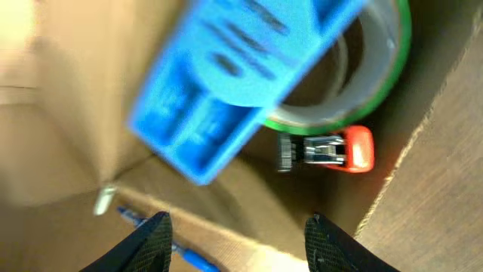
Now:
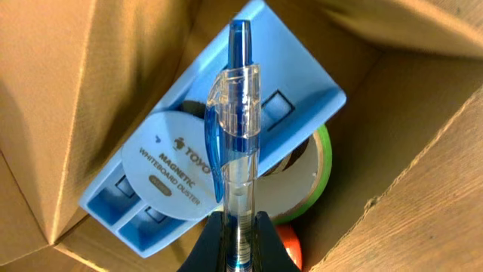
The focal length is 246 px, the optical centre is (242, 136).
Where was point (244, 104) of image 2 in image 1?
moved
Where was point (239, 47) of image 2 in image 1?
moved
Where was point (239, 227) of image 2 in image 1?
moved
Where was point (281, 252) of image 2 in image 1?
on the gripper
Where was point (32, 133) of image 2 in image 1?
[80, 63]
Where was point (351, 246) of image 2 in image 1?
[428, 184]
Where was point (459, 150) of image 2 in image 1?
out of view
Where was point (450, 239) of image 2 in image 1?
out of view
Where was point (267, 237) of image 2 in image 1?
on the gripper
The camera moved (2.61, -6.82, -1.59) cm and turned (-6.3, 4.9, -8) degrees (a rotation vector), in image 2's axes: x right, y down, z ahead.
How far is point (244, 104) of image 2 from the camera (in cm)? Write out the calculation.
Same point in image 1: it moved, so can't triangulate
Depth by eye ≈ 6.7 cm
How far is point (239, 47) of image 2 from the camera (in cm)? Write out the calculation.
Same point in image 1: it moved, so can't triangulate
Depth by eye ≈ 7.0 cm
